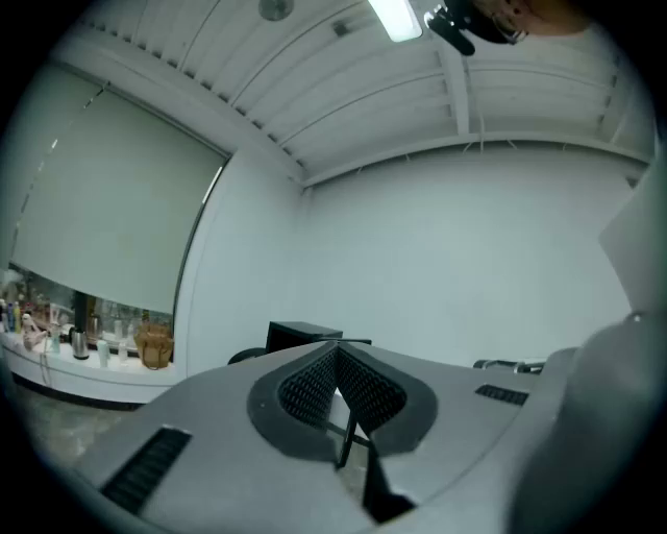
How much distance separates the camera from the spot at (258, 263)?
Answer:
The range from the camera to the spot at (258, 263) is 60.7 inches.
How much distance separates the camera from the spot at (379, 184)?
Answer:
The range from the camera to the spot at (379, 184) is 58.8 inches.
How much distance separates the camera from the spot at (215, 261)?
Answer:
The range from the camera to the spot at (215, 261) is 47.1 inches.
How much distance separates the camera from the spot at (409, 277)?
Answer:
The range from the camera to the spot at (409, 277) is 44.5 inches.
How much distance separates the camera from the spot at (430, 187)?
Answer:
The range from the camera to the spot at (430, 187) is 47.4 inches.
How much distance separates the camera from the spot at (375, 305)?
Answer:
The range from the camera to the spot at (375, 305) is 47.5 inches.
